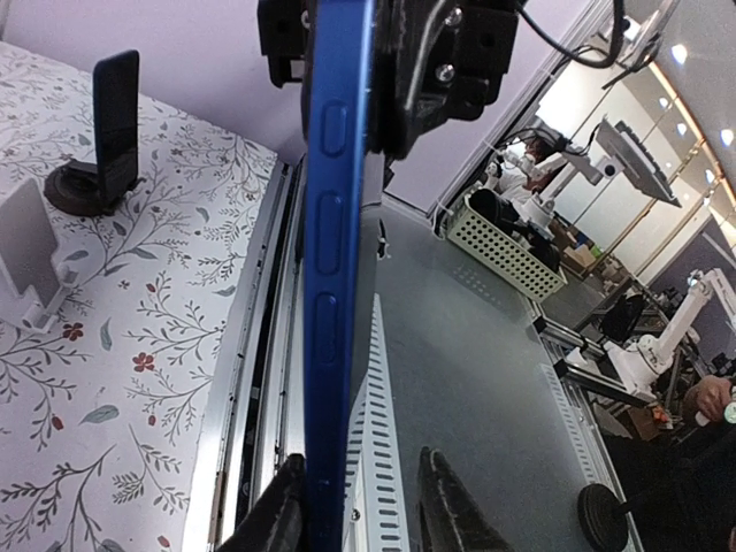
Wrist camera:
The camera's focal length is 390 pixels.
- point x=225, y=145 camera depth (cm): 57.8
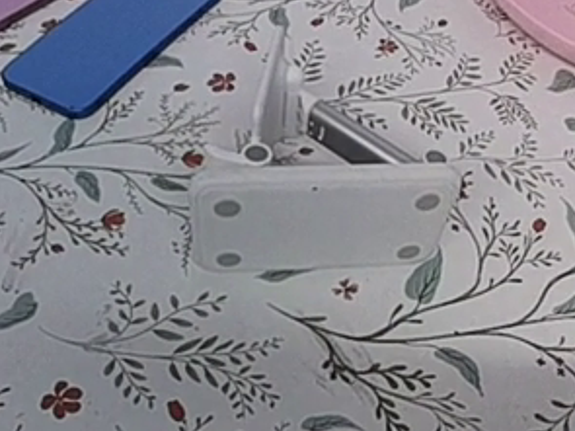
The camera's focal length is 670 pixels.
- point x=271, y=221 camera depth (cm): 26.5
